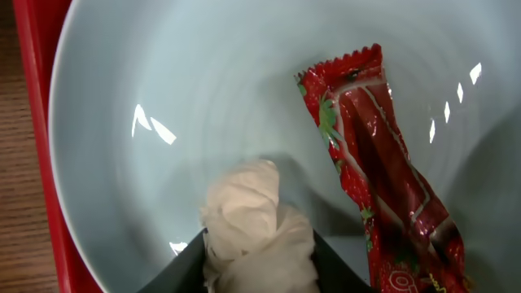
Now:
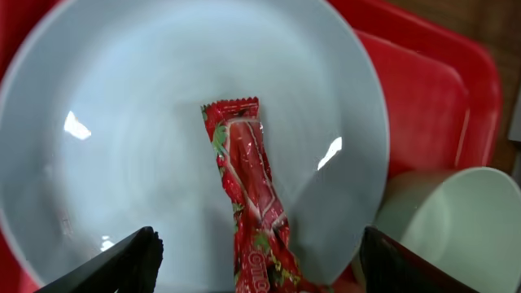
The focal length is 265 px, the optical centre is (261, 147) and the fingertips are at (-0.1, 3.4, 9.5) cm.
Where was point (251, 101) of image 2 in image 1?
[368, 53]
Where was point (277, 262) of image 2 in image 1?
[440, 288]
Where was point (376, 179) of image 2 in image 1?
out of view
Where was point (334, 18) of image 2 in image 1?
out of view
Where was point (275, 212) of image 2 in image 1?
[433, 218]
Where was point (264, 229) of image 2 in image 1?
[413, 241]
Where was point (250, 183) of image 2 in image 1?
[380, 177]
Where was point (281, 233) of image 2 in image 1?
[447, 249]
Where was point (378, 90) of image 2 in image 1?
out of view
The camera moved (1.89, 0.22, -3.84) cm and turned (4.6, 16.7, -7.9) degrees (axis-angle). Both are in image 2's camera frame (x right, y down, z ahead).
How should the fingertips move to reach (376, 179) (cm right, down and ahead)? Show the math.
Same point in image 1: out of view, so can't triangulate
Depth ≈ 16.0 cm
Right of the camera = (x - centre x) × depth / focal length = (376 - 261) × 16.0 / 265 = 6.9 cm
Down from the camera = (y - centre y) × depth / focal length = (179 - 147) × 16.0 / 265 = 1.9 cm
Offset = (right, down, depth) - fingertips = (6.9, 1.9, 16.0) - (-0.1, 3.4, 9.5) = (7.0, -1.5, 6.5) cm
Would closing now pinch that exact spot? no
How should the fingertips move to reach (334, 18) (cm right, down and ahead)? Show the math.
Same point in image 1: out of view, so can't triangulate
Depth ≈ 13.8 cm
Right of the camera = (x - centre x) × depth / focal length = (334 - 261) × 13.8 / 265 = 3.8 cm
Down from the camera = (y - centre y) × depth / focal length = (18 - 147) × 13.8 / 265 = -6.7 cm
Offset = (right, down, depth) - fingertips = (3.8, -6.7, 13.8) - (-0.1, 3.4, 9.5) = (3.9, -10.1, 4.3) cm
Would closing now pinch that exact spot? no
